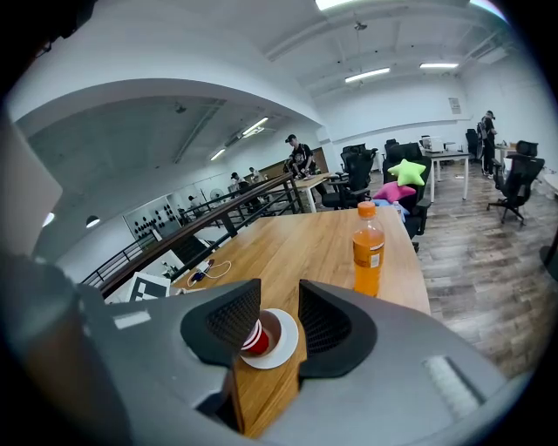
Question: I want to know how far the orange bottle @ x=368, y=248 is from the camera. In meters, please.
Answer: Somewhere near 0.200 meters.

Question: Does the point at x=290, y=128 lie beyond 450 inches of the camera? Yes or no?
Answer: no

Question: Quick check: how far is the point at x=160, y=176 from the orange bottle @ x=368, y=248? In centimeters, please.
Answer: I'd say 697.0 centimeters.

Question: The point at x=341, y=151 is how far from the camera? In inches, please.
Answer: I'd say 167.0 inches.

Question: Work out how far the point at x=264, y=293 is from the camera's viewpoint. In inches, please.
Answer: 15.5 inches or so.

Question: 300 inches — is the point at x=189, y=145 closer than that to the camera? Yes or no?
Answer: yes

